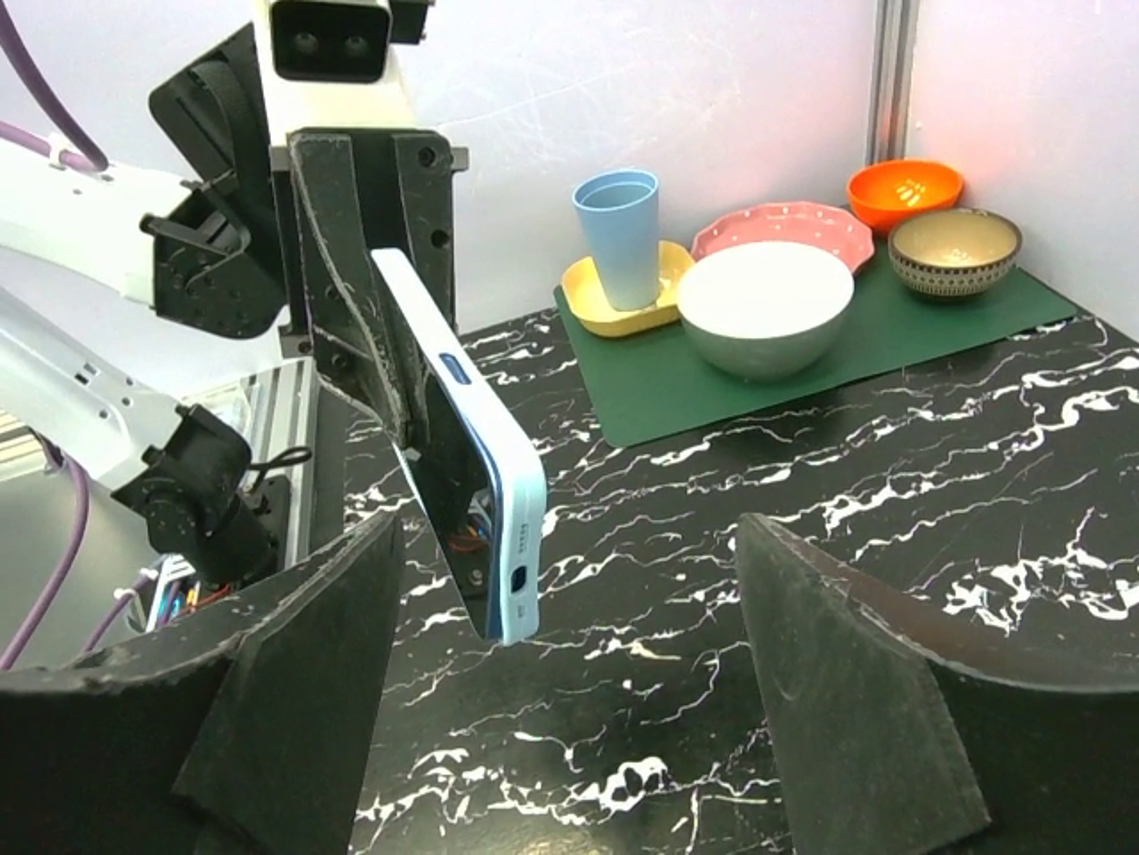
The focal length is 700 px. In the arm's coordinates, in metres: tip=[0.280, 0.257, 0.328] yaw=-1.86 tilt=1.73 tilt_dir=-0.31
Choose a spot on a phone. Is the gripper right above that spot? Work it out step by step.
Phone: at (481, 490)
Going straight down, the gripper lands: below the image
Error right in the image ~ -0.027 m
Error up in the image ~ 0.032 m
Image right, in the arm's axes = (cos(yaw), sin(yaw)) = (cos(-1.86), sin(-1.86)) = (-0.285, -0.958)
Image up, in the arm's axes = (-sin(yaw), cos(yaw)) = (0.958, -0.285)
Move = error right * image right + error up * image up = -0.027 * (-0.285, -0.958) + 0.032 * (0.958, -0.285) = (0.038, 0.017) m
Target = tip + move = (0.280, 0.257) + (0.038, 0.017) = (0.318, 0.274) m
Length of the move = sqrt(0.038**2 + 0.017**2) = 0.042 m
Lined up (within 0.02 m)? 0.042 >= 0.02, so no
